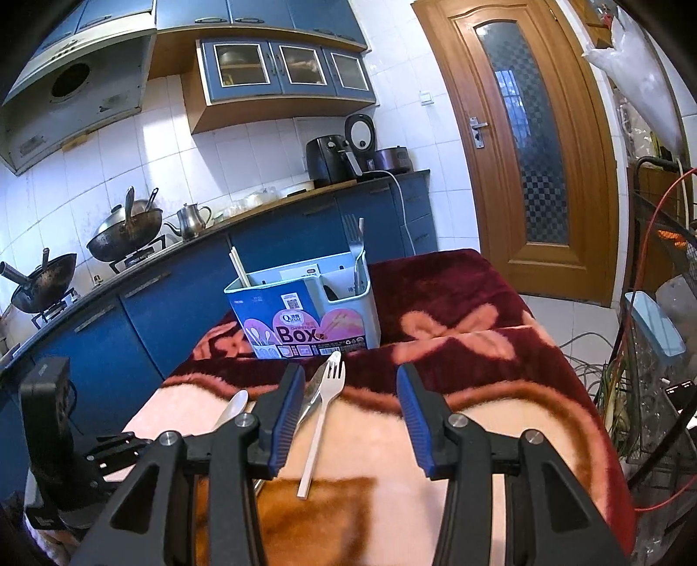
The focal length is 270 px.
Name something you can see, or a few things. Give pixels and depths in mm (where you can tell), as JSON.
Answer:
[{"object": "long fork", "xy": [320, 418], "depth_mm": 236}, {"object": "rack", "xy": [645, 348]}, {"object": "wooden door", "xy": [523, 153], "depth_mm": 995}]

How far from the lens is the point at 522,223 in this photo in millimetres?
1182

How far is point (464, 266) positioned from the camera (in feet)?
1.549

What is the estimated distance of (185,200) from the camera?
1017 millimetres

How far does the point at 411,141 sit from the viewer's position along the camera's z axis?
1404mm

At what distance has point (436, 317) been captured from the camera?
0.364m

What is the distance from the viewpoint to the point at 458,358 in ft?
0.871

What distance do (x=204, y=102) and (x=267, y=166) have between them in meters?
0.560

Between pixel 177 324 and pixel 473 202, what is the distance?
1542mm

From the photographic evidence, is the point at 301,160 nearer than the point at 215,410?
No

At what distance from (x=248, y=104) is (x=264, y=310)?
44.44 inches

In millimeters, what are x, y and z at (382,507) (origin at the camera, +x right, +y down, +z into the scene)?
(23, 144, 146)

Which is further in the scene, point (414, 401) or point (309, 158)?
point (309, 158)

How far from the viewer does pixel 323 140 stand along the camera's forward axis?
1.158 m

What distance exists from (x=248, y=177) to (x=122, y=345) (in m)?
1.037

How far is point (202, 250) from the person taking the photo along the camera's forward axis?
687 mm

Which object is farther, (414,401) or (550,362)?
(550,362)

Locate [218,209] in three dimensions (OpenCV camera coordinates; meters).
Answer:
(-0.643, -0.457, 1.145)
